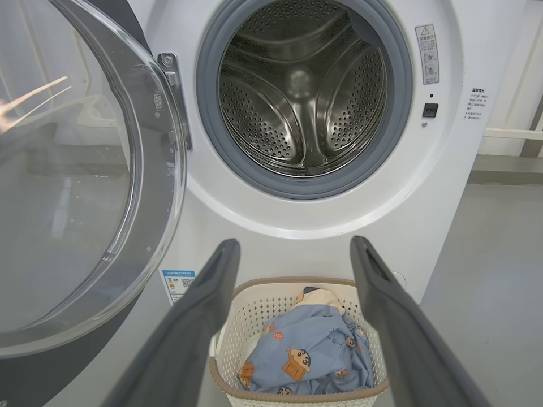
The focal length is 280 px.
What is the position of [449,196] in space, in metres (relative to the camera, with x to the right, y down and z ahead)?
(0.310, -0.010, 0.454)

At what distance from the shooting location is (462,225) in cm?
88.3

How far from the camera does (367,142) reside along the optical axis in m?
0.455

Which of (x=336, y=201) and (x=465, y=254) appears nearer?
(x=336, y=201)

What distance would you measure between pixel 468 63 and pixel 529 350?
0.579m

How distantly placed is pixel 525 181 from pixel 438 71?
118.6 cm

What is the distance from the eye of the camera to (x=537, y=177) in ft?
3.641

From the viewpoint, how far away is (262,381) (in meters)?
0.457

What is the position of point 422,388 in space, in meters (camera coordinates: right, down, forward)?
(0.033, 0.041, 0.057)

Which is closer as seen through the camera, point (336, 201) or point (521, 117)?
point (336, 201)

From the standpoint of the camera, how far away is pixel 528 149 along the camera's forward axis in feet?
4.108

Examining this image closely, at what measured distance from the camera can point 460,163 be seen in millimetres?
423

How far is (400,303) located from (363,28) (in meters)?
0.404

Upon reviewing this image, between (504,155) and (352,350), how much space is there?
56.11 inches

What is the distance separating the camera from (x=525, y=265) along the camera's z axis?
708mm

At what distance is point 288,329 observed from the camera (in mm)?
484

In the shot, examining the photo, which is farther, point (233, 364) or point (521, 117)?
point (521, 117)
